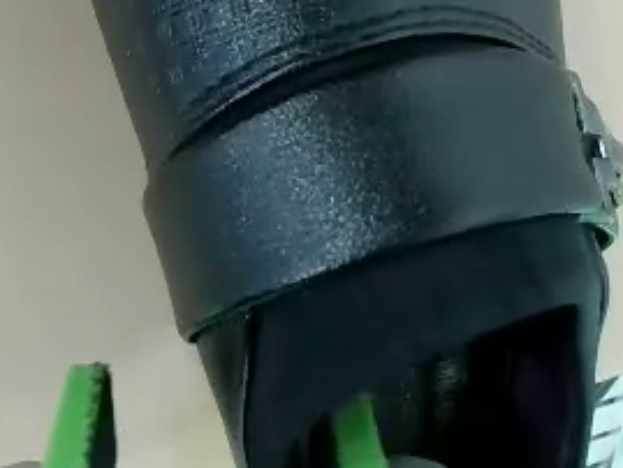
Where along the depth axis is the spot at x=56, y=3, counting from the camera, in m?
0.161 metres
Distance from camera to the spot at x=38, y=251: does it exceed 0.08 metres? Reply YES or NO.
YES
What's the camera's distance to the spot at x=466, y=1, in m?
0.109 metres
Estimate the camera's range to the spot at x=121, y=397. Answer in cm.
21.6 centimetres
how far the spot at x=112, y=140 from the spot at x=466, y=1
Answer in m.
0.096 metres
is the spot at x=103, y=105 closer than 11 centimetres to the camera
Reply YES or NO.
NO
